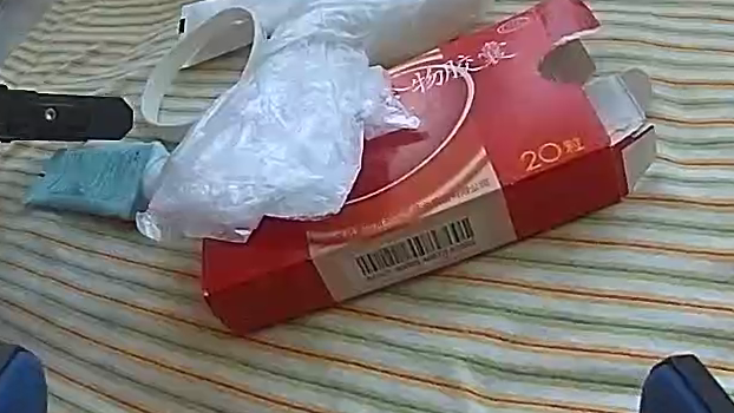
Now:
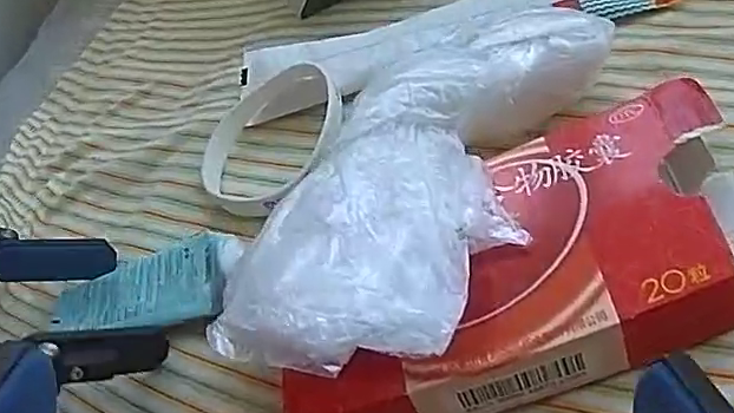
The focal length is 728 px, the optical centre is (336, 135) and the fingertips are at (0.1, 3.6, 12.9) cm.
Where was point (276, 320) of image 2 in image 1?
[195, 192]
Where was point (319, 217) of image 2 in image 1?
[236, 112]
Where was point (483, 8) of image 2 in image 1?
out of view
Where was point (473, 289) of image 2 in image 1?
[369, 165]
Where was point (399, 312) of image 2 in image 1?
[301, 177]
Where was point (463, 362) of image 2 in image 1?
[360, 228]
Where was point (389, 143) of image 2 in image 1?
[302, 55]
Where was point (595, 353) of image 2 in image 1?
[481, 221]
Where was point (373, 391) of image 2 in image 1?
[280, 257]
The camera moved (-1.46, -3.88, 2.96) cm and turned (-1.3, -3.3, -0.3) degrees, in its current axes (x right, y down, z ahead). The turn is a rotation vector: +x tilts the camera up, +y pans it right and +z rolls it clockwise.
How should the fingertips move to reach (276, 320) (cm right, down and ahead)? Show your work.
In image 1: (195, 192)
Lens distortion: small
Without the rotation = (195, 192) rotated by (1.3, 3.3, 0.3) degrees = (238, 174)
Parallax in y = 174 - 320 = -146 px
Pixels from centre = 174 - 135 = 39 px
Depth = (focal length * move down - pixels from centre * move ahead) / parallax = (728 * (-3.88) - 39 * 2.96) / (-146) = (-2824.64 - 115.44) / (-146) = -2940.08 / (-146) = 20.1 cm
Right of the camera = (x - centre x) * depth / focal length = (276 - 336) * 20.1 / 728 = -1.7 cm
Down from the camera = (y - centre y) * depth / focal length = (320 - 135) * 20.1 / 728 = 5.1 cm
From the fingertips = (right, down, depth) - fingertips = (-1.7, 5.1, 20.1) - (0.1, 3.6, 12.9) = (-1.8, 1.5, 7.2) cm
Is that point where the fingertips would close? no
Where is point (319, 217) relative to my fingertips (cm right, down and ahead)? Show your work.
In image 1: (236, 112)
Lens distortion: small
Without the rotation = (236, 112) rotated by (1.3, 3.3, 0.3) degrees = (279, 95)
Parallax in y = 95 - 217 = -122 px
Pixels from centre = 95 - 135 = -40 px
Depth = (focal length * move down - pixels from centre * move ahead) / parallax = (728 * (-3.88) - (-40) * 2.96) / (-122) = (-2824.64 - (-118.4)) / (-122) = -2706.24 / (-122) = 22.2 cm
Right of the camera = (x - centre x) * depth / focal length = (319 - 336) * 22.2 / 728 = -0.5 cm
Down from the camera = (y - centre y) * depth / focal length = (217 - 135) * 22.2 / 728 = 2.5 cm
From the fingertips = (right, down, depth) - fingertips = (-0.5, 2.5, 22.2) - (0.1, 3.6, 12.9) = (-0.6, -1.1, 9.3) cm
Is that point where the fingertips would close? no
